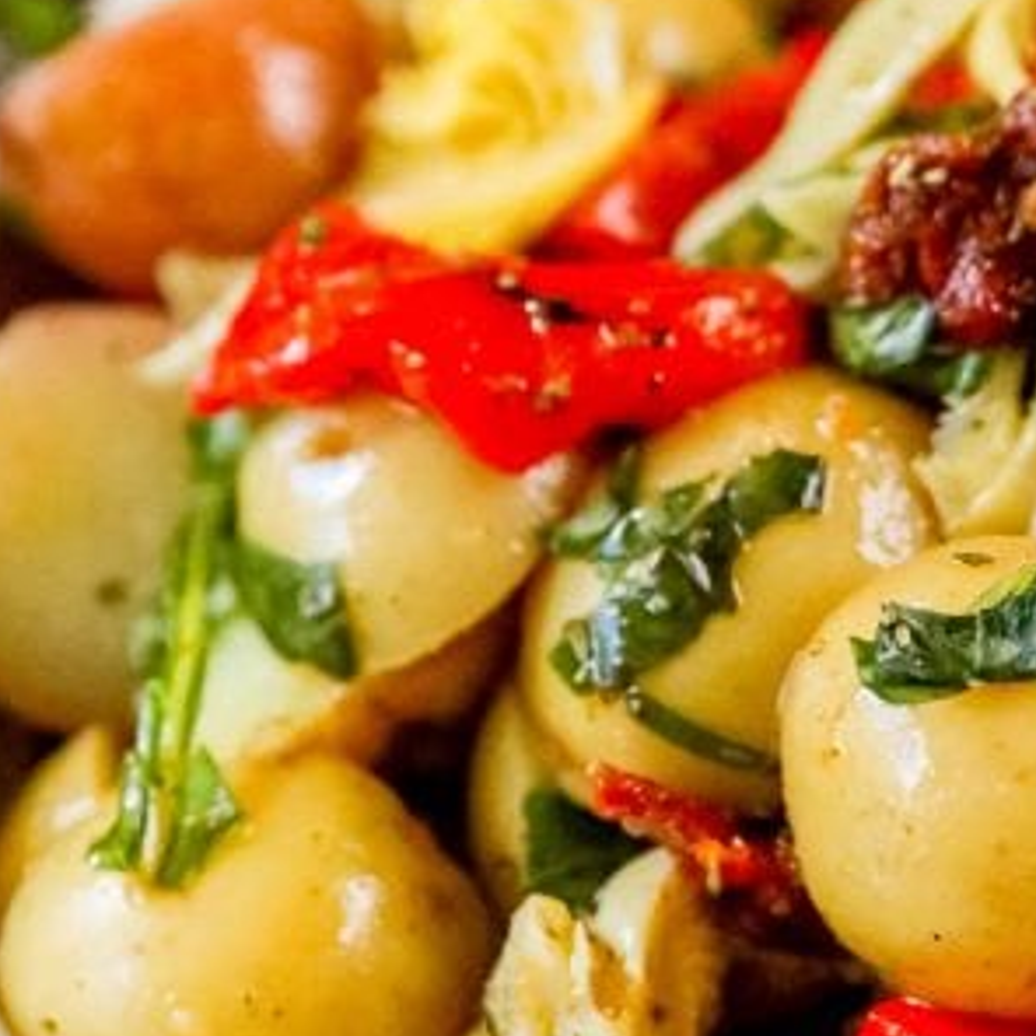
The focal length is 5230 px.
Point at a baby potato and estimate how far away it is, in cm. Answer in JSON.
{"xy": [1034, 799], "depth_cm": 34.0}
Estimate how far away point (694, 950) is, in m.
0.363
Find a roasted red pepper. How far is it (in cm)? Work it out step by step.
Position in the image: (498, 334)
Edges: (225, 334), (799, 348)
Size in the image = sqrt((799 - 225)**2 + (348 - 334)**2) = 574 px
Actual size ~ 4.2 cm
Depth = focal length * actual size / size in the image = 5230 * 4.2 / 574 = 38.3 cm
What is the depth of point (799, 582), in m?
0.367
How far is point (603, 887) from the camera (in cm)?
36.9
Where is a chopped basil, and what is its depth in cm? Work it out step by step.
Position in the image: (173, 680)
Edges: (155, 883), (218, 418)
Size in the image = sqrt((218 - 155)**2 + (883 - 418)**2) = 469 px
Actual size ~ 3.4 cm
Depth = focal length * actual size / size in the image = 5230 * 3.4 / 469 = 37.9 cm
